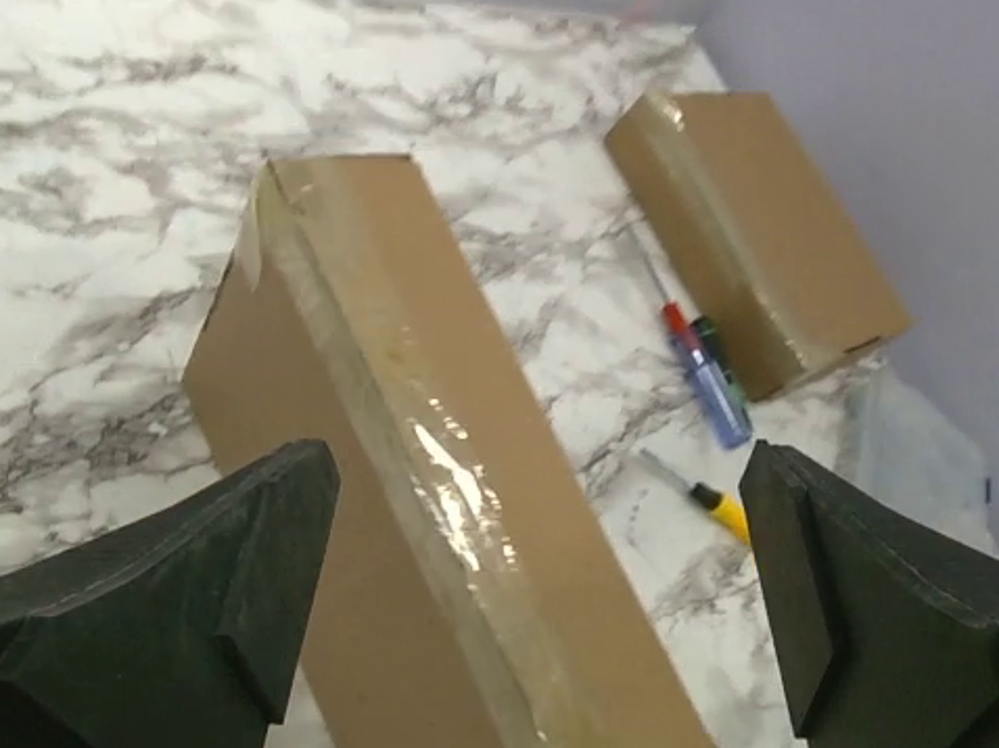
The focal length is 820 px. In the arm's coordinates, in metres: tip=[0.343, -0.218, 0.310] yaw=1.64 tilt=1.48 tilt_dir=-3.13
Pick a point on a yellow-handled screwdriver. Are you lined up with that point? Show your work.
Yellow-handled screwdriver: at (719, 504)
Where the gripper would land if it went straight down: (208, 721)
Offset right in the image ≈ 0.297 m
Offset up in the image ≈ 0.166 m
Image right, in the arm's axes = (cos(yaw), sin(yaw)) = (cos(1.64), sin(1.64)) = (-0.069, 0.998)
Image up, in the arm's axes = (-sin(yaw), cos(yaw)) = (-0.998, -0.069)
Move = offset right * image right + offset up * image up = 0.297 * (-0.069, 0.998) + 0.166 * (-0.998, -0.069) = (-0.186, 0.285) m
New position = tip + move = (0.343, -0.218) + (-0.186, 0.285) = (0.157, 0.067) m
Distance to move = sqrt((-0.186)^2 + 0.285^2) = 0.340 m
Lined up (within 0.02 m)? 0.340 >= 0.02, so no
